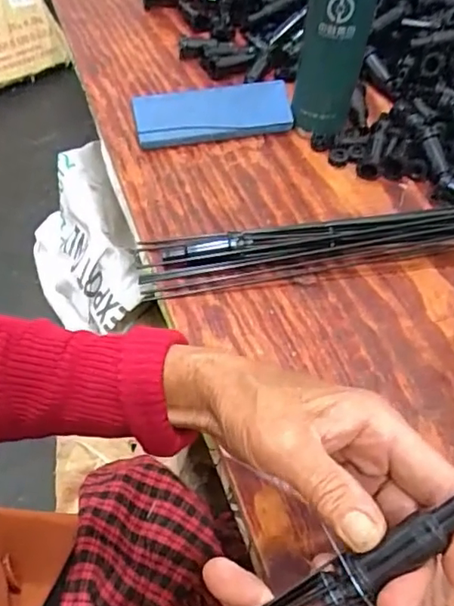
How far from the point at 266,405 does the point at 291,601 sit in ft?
0.281

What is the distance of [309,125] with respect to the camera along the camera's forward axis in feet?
1.995

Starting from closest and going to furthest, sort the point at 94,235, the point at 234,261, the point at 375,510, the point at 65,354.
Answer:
1. the point at 375,510
2. the point at 65,354
3. the point at 234,261
4. the point at 94,235

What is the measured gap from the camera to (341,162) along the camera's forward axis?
58.5cm

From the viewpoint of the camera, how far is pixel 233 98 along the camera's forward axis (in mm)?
605

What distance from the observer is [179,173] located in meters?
0.581

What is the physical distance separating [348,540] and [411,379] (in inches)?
8.58

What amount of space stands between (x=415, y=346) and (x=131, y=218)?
0.283 meters

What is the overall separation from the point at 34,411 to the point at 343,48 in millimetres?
427

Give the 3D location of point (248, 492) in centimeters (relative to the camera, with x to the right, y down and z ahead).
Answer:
(1.5, 12.8, 37.8)

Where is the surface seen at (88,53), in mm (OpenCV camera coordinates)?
(-181, -322, 743)

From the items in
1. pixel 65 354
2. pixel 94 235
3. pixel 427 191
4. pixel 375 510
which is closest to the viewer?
pixel 375 510

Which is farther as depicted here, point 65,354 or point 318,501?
point 65,354

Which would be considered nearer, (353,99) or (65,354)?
(65,354)

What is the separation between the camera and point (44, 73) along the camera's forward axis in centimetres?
223.7

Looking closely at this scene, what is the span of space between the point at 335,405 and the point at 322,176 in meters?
0.352

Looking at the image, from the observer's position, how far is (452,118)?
1.906 feet

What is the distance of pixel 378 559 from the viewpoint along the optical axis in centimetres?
24.1

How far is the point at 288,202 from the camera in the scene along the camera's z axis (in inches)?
21.58

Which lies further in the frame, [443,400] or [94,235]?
[94,235]

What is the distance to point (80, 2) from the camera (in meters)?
0.865

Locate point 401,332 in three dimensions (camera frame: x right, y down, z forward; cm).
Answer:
(13.7, 2.4, 46.0)

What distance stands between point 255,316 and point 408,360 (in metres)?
0.122
